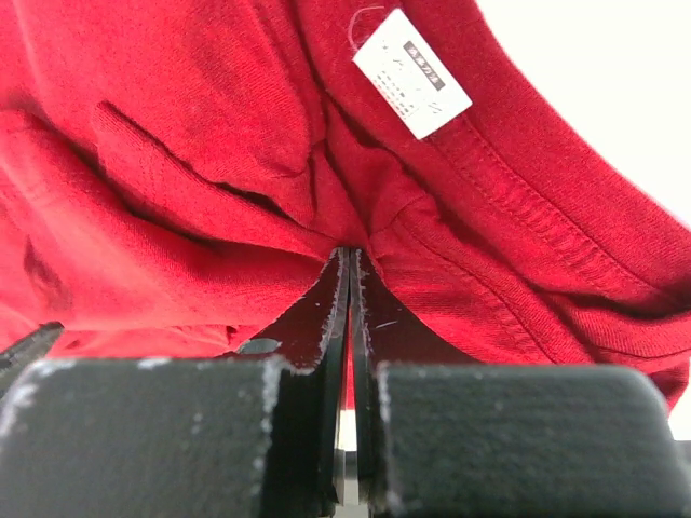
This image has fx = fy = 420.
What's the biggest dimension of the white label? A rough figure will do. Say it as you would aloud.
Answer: Three centimetres.
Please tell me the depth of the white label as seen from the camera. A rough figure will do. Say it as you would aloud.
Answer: Ten centimetres.
